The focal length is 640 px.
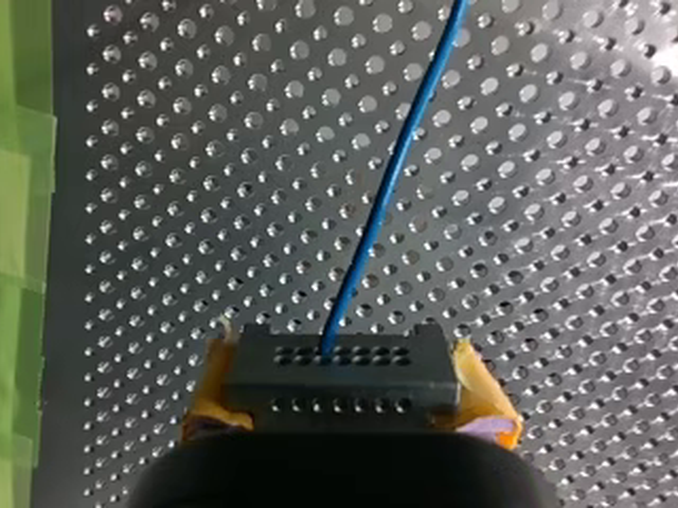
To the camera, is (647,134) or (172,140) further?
(172,140)

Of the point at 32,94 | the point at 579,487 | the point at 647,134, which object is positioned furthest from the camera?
the point at 579,487

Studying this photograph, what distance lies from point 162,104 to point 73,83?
0.166 feet

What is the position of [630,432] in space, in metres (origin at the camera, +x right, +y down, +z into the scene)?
(0.180, 0.111, 0.396)

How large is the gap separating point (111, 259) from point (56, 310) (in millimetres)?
55

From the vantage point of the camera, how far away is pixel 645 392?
1.262ft

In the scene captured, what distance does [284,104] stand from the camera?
0.345 m

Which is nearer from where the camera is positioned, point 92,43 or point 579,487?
point 92,43

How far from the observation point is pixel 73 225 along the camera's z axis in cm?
38.5

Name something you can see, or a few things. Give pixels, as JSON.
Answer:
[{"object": "connector", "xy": [340, 369]}]

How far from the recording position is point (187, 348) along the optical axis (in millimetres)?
408

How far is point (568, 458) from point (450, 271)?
150 millimetres

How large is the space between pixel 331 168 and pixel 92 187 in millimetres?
142

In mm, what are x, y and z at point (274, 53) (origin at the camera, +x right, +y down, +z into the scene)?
(-34, -105, 337)

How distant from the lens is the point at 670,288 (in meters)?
0.360

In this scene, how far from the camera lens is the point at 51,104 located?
360 millimetres

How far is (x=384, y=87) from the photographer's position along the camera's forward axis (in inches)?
13.30

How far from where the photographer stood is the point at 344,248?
373mm
